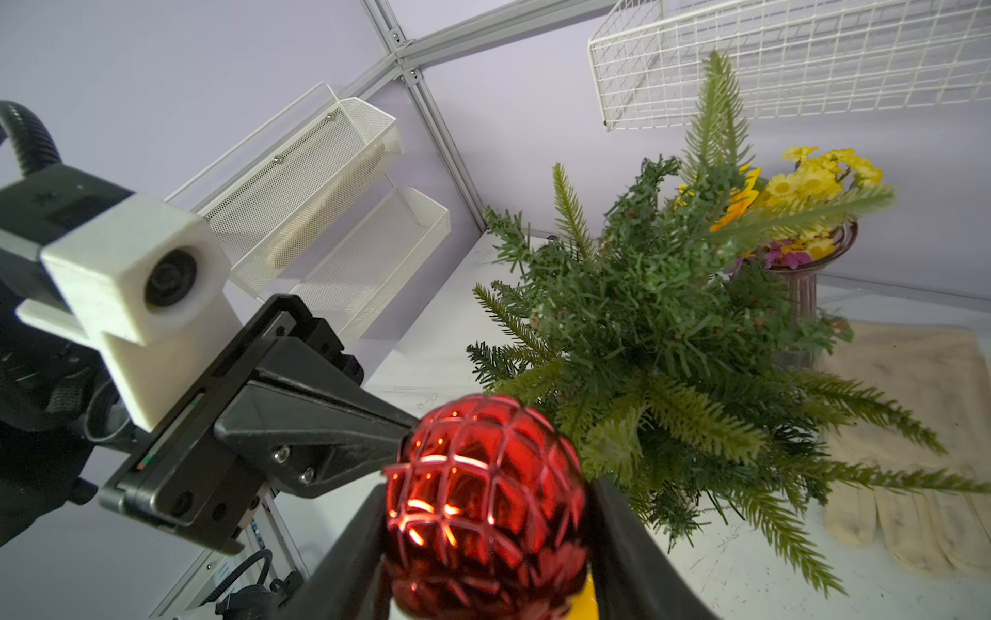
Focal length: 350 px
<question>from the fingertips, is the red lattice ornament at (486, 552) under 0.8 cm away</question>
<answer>No</answer>
